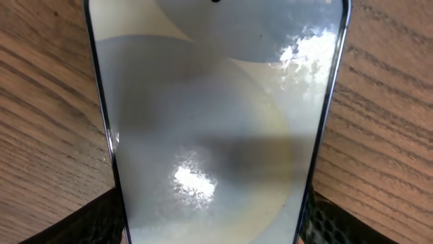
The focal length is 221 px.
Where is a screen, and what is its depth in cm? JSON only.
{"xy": [216, 122], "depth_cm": 7.3}
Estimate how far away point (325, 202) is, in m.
0.080
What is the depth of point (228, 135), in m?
0.075
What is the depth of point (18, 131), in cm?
8.6
